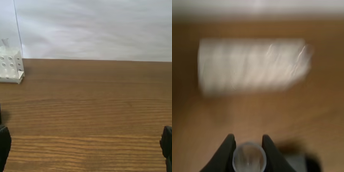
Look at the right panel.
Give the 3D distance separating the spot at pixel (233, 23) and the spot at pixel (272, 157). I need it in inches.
13.8
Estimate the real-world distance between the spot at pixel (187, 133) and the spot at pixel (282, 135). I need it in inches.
7.4
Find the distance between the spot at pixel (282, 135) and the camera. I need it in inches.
12.8
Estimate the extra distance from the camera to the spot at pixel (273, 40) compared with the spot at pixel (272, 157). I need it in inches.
12.1
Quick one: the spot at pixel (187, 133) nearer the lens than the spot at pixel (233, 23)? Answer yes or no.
Yes
